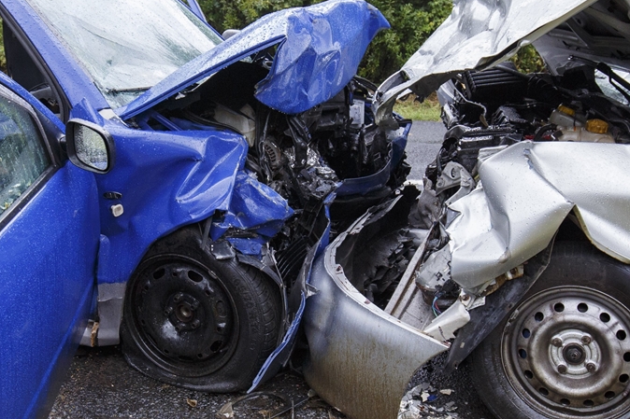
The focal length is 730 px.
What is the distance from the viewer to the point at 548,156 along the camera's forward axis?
2314mm

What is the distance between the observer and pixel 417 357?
2292 millimetres

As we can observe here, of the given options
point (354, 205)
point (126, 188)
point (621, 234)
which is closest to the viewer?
point (621, 234)

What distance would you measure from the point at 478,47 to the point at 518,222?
2.19 feet

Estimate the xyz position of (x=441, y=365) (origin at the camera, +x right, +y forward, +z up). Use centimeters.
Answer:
(54, 305, -65)

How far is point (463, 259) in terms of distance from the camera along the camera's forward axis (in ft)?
7.59

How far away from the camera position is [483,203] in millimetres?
2470

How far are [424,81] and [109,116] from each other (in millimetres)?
1147

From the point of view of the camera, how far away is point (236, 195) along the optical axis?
2.67 m

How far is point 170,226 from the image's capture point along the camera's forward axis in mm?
2642

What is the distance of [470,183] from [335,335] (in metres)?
0.82

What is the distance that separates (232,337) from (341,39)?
50.9 inches

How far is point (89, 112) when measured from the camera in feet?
8.72

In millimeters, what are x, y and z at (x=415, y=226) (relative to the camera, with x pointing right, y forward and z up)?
(484, 3453, -79)

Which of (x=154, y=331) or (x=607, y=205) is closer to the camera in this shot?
(x=607, y=205)

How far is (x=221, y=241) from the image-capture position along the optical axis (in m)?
2.66

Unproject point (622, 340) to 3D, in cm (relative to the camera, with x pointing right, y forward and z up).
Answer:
(100, 230, -42)

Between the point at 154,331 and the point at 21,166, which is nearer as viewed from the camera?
the point at 21,166

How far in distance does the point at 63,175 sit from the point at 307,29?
106cm

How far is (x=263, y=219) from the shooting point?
269 centimetres

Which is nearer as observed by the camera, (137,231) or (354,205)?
(137,231)

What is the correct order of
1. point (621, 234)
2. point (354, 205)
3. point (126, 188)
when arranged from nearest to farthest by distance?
point (621, 234) < point (126, 188) < point (354, 205)

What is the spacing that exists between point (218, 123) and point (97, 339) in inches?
37.8
